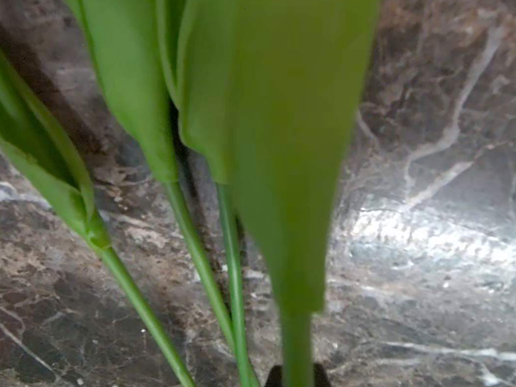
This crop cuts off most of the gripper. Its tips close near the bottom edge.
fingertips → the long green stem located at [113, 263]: 0.072 m
